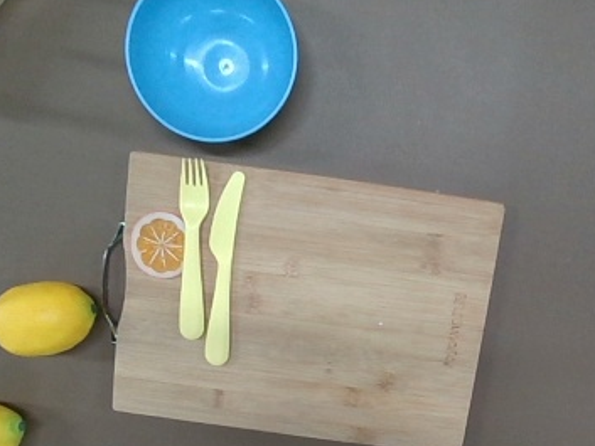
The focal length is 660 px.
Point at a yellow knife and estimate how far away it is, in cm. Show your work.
Position in the image: (225, 224)
Endpoints: (213, 364), (229, 179)
Apparent size = sqrt((229 - 213)^2 + (364 - 179)^2) = 186 px
True size ≈ 16.6 cm
Distance from the camera = focal length * true size / apparent size = 660 * 16.6 / 186 = 58.9 cm
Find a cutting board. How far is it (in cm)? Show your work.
Position in the image: (363, 281)
Endpoints: (126, 279), (483, 331)
Apparent size = sqrt((483 - 126)^2 + (331 - 279)^2) = 361 px
True size ≈ 32.5 cm
Distance from the camera = focal length * true size / apparent size = 660 * 32.5 / 361 = 59.4 cm
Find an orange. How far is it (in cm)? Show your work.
Position in the image: (157, 244)
Endpoints: (157, 212), (157, 276)
Apparent size = 276 - 212 = 64 px
True size ≈ 5.6 cm
Distance from the camera = focal length * true size / apparent size = 660 * 5.6 / 64 = 57.7 cm
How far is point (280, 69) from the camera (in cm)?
53.6
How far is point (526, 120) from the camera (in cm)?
57.3
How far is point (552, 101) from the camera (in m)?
0.570
